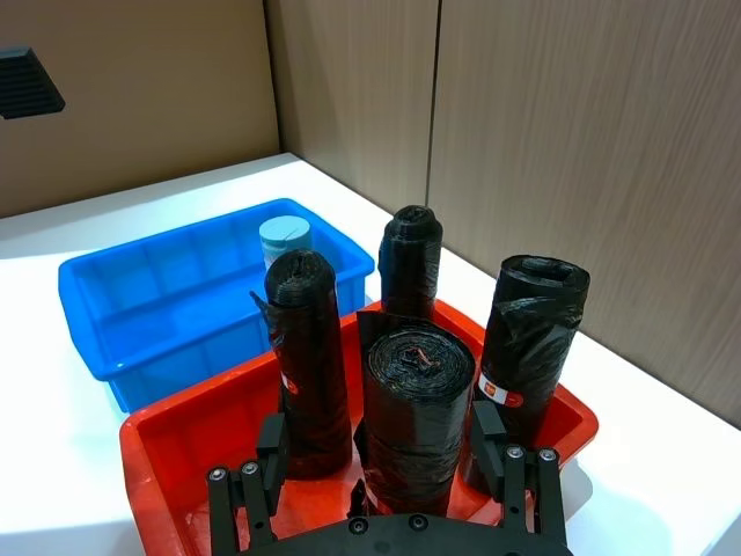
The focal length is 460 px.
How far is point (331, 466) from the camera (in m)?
0.312
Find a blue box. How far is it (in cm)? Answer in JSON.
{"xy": [163, 315], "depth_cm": 46.3}
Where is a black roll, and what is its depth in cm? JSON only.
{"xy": [412, 236], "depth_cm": 28.8}
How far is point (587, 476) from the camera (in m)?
0.322
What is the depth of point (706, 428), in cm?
35.3
